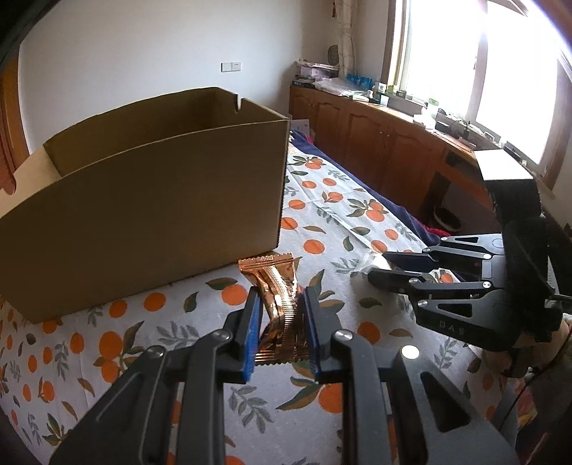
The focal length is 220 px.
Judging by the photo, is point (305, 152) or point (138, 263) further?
point (305, 152)

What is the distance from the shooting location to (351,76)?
143.0 cm

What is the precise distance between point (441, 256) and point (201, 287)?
21.8cm

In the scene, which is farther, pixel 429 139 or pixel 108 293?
pixel 429 139

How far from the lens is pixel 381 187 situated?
1.355 meters

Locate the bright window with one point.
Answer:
(501,72)

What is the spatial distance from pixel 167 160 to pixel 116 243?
6.9cm

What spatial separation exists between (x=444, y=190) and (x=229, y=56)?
75.88 inches

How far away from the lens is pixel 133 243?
126mm

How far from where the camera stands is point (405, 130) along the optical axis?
1009mm

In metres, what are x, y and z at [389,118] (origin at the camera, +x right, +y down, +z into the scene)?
(0.634, -0.708, 1.066)

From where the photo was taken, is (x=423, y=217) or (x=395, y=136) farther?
(x=423, y=217)

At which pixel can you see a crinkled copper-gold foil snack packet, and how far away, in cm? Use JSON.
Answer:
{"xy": [276, 297], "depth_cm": 11.7}

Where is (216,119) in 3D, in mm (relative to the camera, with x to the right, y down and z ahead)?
(-100, -174, 281)

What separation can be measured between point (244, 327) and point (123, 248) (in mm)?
108

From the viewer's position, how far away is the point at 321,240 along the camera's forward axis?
9.02 inches

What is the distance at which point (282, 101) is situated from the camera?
72.80 inches

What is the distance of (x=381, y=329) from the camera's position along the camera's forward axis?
160 millimetres

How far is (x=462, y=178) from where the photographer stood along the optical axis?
81.0 cm

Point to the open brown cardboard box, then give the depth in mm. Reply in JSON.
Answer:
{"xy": [143, 200], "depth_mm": 111}
